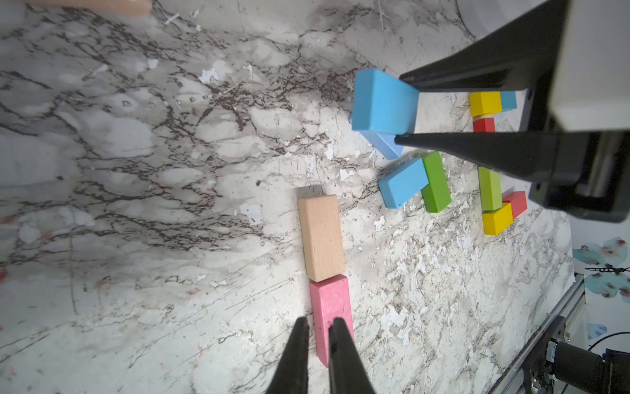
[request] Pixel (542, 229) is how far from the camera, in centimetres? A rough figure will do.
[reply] 45 cm
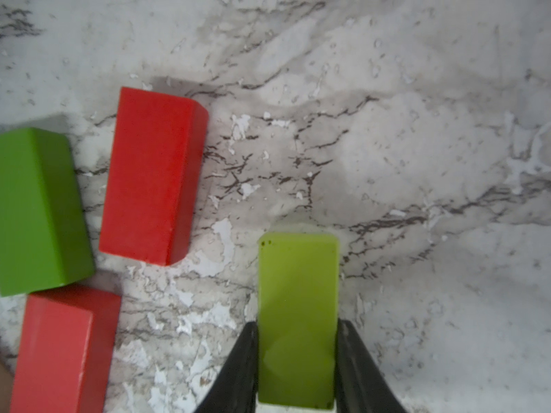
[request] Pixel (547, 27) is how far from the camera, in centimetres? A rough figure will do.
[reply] 8 cm
